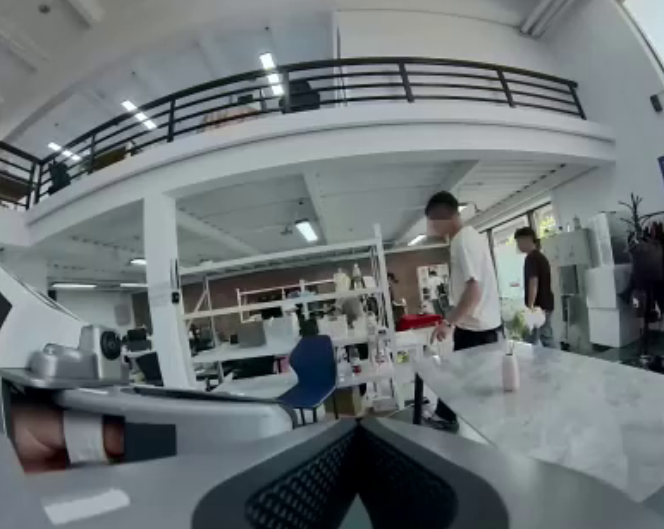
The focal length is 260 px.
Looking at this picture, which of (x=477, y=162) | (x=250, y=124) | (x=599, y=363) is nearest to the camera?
(x=599, y=363)

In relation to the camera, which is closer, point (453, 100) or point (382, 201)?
point (453, 100)

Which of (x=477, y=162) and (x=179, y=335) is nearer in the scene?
(x=179, y=335)

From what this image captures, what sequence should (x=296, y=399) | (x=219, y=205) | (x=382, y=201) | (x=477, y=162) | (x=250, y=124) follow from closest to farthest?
(x=296, y=399) → (x=250, y=124) → (x=477, y=162) → (x=219, y=205) → (x=382, y=201)

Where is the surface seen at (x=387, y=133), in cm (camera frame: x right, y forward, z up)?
(49.4, 228.9, 123.6)

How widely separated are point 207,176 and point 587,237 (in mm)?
4568

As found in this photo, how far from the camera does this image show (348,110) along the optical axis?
7.300 feet

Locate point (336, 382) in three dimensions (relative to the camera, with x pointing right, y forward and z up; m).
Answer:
(0.020, 1.957, -0.941)

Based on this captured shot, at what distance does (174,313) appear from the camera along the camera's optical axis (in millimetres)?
2260

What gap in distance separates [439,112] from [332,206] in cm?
239.5

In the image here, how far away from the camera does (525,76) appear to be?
2.544 metres

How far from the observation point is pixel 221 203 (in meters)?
3.577

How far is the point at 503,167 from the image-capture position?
10.831 ft

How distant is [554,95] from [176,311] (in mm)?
5240

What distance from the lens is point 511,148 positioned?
2241mm

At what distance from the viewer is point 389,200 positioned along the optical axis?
4.328 meters

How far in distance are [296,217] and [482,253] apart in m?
3.601

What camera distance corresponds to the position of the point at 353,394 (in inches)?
92.09

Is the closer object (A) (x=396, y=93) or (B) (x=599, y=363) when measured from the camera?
(B) (x=599, y=363)

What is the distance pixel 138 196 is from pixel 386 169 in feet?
9.290

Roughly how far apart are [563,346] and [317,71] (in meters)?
4.974

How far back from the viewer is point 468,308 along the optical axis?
133.2cm

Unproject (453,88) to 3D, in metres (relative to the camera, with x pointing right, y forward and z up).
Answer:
(1.336, 2.566, 2.089)
